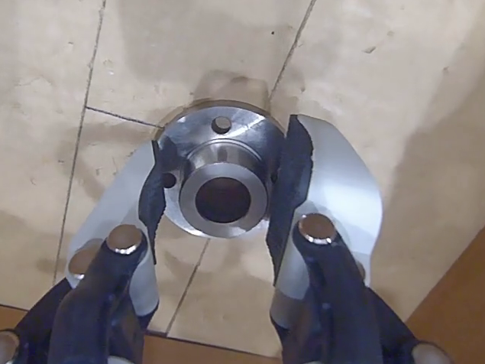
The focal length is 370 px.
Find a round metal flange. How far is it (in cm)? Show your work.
Location: (221, 151)
Endpoints: (201, 236), (227, 101)
Size in pixels = sqrt((227 - 201)**2 + (236 - 101)**2) = 137 px
Real size ~ 4.6 cm
Depth = focal length * real size / size in pixels = 370 * 4.6 / 137 = 12.4 cm
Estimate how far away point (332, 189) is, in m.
0.097
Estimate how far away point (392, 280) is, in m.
0.169
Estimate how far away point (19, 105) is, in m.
0.123
